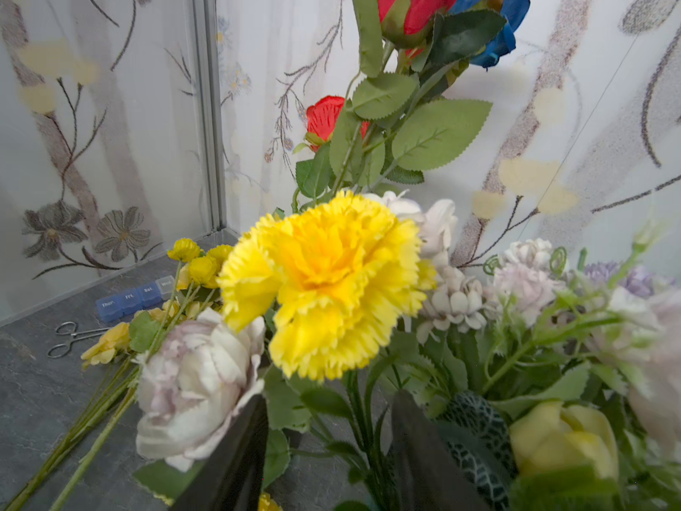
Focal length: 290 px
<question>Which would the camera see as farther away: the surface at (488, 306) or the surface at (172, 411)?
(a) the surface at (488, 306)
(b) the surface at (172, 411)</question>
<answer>(a) the surface at (488, 306)</answer>
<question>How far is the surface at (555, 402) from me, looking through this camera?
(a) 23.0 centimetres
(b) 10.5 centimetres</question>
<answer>(b) 10.5 centimetres</answer>
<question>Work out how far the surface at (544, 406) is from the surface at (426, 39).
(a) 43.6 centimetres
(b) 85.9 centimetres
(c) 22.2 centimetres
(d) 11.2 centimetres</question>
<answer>(c) 22.2 centimetres</answer>
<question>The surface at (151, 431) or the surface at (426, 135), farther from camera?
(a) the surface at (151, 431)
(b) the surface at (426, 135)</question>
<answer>(b) the surface at (426, 135)</answer>
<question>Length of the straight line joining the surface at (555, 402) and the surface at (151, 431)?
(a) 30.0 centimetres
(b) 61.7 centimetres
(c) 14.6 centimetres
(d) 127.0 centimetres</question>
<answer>(c) 14.6 centimetres</answer>
